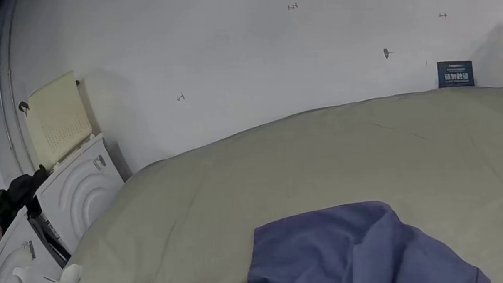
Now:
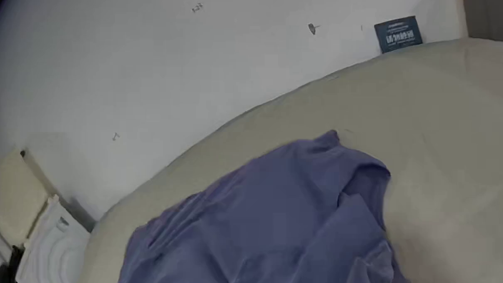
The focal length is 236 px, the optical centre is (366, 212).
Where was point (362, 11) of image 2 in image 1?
[429, 48]
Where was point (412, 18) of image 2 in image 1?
[469, 63]
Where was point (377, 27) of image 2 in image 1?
[439, 64]
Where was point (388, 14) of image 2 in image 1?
[450, 56]
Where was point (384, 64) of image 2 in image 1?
[440, 96]
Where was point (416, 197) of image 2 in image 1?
[473, 184]
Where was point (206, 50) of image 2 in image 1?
[290, 46]
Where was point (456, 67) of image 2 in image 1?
[502, 108]
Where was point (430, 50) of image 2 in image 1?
[480, 91]
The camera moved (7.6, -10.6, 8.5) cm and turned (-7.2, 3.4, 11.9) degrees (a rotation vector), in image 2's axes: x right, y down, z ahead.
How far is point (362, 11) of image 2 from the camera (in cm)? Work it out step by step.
Same point in image 1: (429, 48)
Lens distortion: too large to triangulate
Depth by eye ≈ 66.2 cm
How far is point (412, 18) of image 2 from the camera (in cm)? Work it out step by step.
Same point in image 1: (469, 63)
Lens distortion: too large to triangulate
Depth by eye ≈ 71.2 cm
